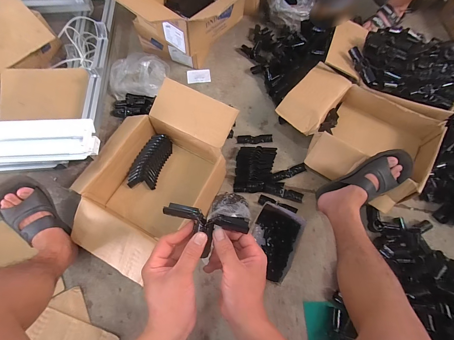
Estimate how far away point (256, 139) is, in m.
0.857
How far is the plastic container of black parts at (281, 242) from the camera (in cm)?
68.8
